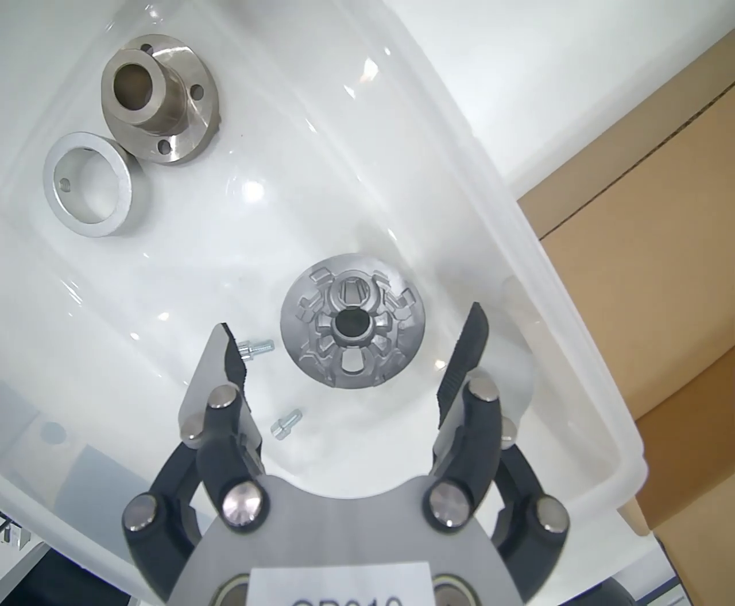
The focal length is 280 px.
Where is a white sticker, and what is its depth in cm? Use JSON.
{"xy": [381, 583], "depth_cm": 4.6}
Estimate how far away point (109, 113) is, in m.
0.122
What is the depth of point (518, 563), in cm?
5.8
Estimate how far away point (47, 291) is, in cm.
16.3
